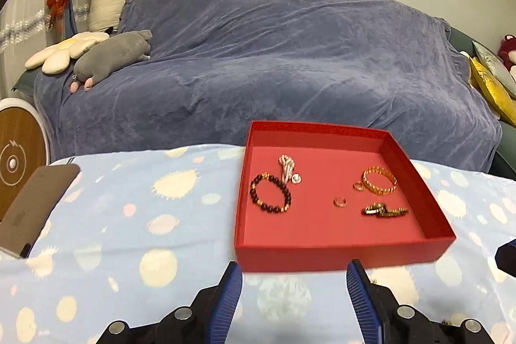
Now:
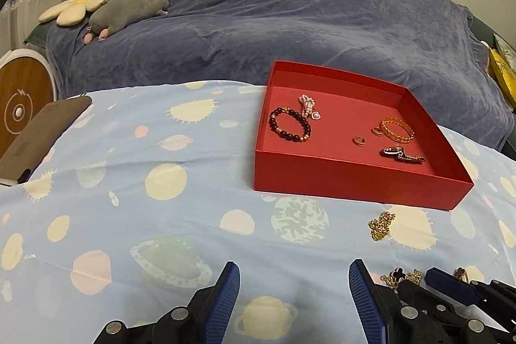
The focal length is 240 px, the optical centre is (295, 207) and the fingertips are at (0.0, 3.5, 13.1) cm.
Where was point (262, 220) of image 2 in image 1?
[248, 303]
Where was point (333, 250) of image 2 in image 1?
[316, 326]
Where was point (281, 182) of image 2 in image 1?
[264, 265]
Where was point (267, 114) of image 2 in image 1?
[247, 186]
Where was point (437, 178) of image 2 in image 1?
[417, 242]
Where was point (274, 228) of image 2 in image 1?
[260, 310]
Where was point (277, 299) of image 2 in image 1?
out of view
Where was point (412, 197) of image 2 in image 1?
[394, 258]
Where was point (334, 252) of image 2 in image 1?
[317, 328]
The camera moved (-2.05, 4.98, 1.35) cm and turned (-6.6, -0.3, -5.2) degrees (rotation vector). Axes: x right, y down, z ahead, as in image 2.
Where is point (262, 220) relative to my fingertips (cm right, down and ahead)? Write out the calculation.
In image 1: (248, 303)
Lens distortion: too large to triangulate
Estimated depth ≈ 20.5 cm
Right of the camera = (x − centre x) × depth ÷ focal length = (262 − 295) × 20.5 ÷ 240 = -2.8 cm
Down from the camera = (y − centre y) × depth ÷ focal length = (220 − 207) × 20.5 ÷ 240 = 1.1 cm
Offset = (right, down, depth) − fingertips = (-2.8, 1.1, 20.5) − (0.0, 3.5, 13.1) = (-2.8, -2.4, 7.4) cm
Would closing now pinch that exact spot? no
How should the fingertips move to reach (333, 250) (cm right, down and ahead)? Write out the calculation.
In image 1: (316, 326)
Lens distortion: too large to triangulate
Estimated depth ≈ 19.9 cm
Right of the camera = (x − centre x) × depth ÷ focal length = (333 − 295) × 19.9 ÷ 240 = 3.2 cm
Down from the camera = (y − centre y) × depth ÷ focal length = (250 − 207) × 19.9 ÷ 240 = 3.6 cm
Offset = (right, down, depth) − fingertips = (3.2, 3.6, 19.9) − (0.0, 3.5, 13.1) = (3.2, 0.1, 6.8) cm
Would closing now pinch that exact spot? no
